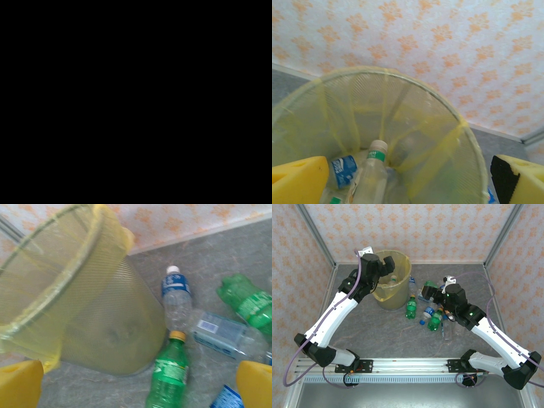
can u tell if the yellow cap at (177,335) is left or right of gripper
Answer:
The answer is right.
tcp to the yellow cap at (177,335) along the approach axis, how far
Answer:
That'd be 23.4 cm.
